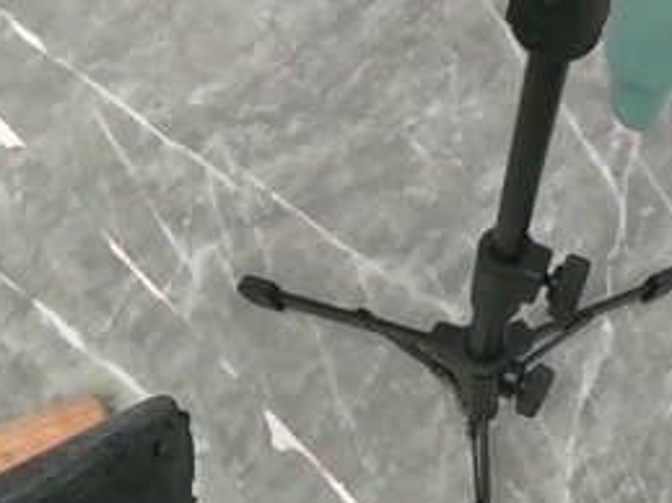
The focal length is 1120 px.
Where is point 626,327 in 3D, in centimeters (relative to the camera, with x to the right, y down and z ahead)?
(13.5, 3.6, 50.6)

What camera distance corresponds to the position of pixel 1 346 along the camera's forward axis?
514 millimetres

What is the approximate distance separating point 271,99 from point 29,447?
198 millimetres

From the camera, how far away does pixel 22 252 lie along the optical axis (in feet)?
1.751

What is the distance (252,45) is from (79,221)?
123 millimetres

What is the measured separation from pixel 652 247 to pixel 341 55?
7.22 inches

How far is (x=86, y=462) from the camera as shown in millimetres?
123

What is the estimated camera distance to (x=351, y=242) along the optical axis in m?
0.530

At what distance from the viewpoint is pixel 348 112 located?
56.2cm

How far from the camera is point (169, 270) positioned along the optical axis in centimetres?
52.7

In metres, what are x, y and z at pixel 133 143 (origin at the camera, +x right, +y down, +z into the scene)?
(-0.091, -0.050, 0.557)

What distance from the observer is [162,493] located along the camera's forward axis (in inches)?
5.62

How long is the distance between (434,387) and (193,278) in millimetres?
119

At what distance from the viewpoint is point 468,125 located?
557 millimetres

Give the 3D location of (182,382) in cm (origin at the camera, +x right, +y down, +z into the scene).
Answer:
(-6.3, 5.7, 50.3)

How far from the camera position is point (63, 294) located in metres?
0.524
